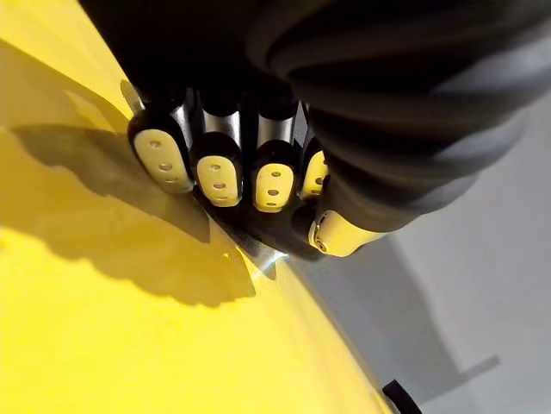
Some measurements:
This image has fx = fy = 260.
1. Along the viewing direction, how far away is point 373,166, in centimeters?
6.6 cm.
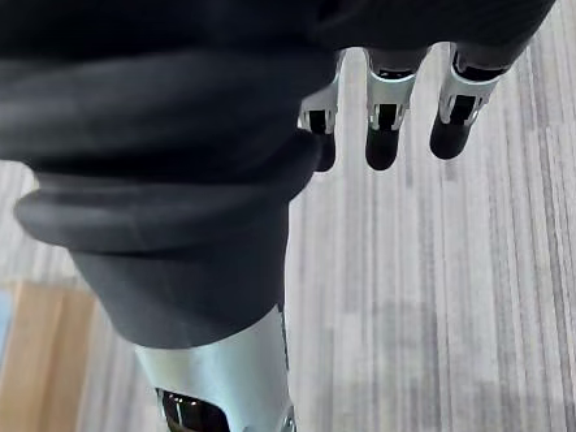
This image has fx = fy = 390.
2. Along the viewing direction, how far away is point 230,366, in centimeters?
7.4 cm.
